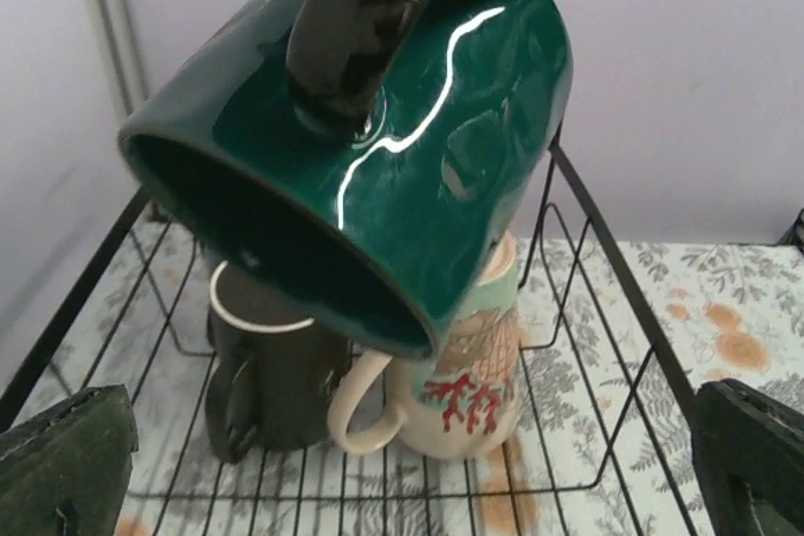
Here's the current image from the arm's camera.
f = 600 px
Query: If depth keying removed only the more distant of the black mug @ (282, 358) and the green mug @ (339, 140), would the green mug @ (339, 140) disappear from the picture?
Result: no
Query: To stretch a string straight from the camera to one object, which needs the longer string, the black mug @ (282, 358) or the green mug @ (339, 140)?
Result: the black mug
